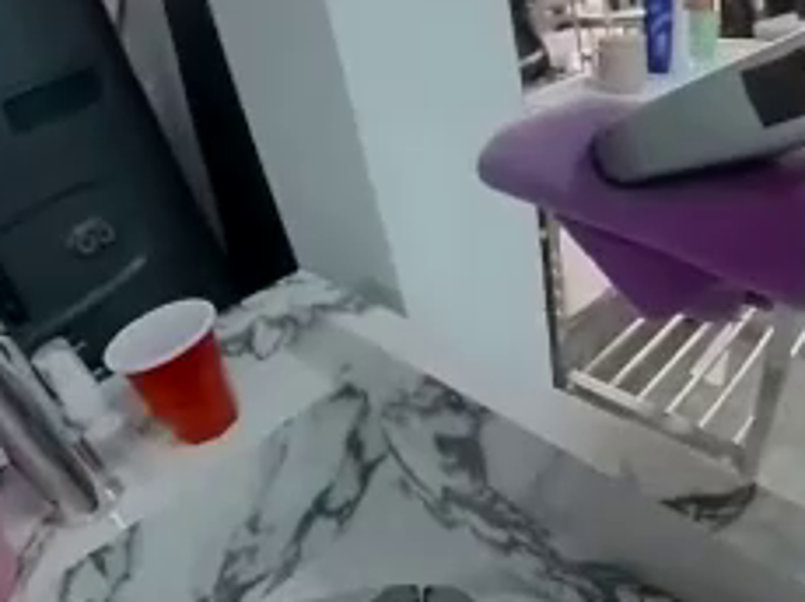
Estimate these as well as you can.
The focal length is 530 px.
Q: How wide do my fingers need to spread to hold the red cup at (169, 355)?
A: I'd estimate 5.5 cm.
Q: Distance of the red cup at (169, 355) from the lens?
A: 29.1 cm.
